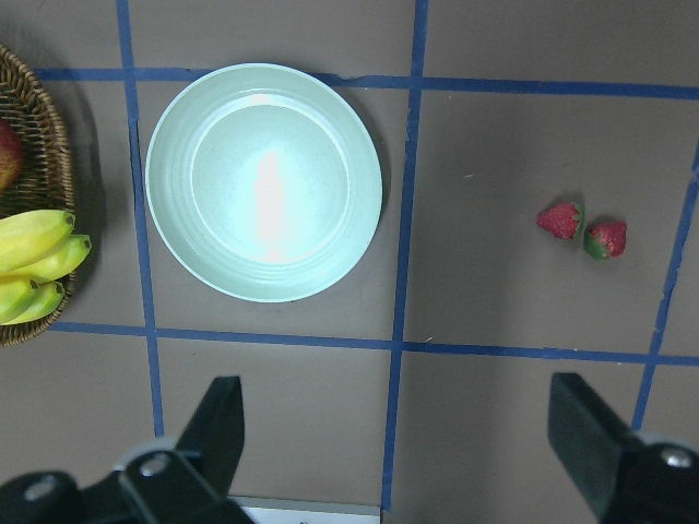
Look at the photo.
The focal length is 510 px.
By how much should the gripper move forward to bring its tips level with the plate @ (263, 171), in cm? 29.2 cm
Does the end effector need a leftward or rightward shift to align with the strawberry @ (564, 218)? Right
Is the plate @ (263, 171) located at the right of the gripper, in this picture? No
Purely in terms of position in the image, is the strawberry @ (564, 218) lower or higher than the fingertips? Higher
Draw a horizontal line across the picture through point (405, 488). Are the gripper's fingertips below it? No
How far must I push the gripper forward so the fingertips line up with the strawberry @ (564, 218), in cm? 26.8 cm
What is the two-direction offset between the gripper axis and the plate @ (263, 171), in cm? 9.9 cm to the left, 5.5 cm up
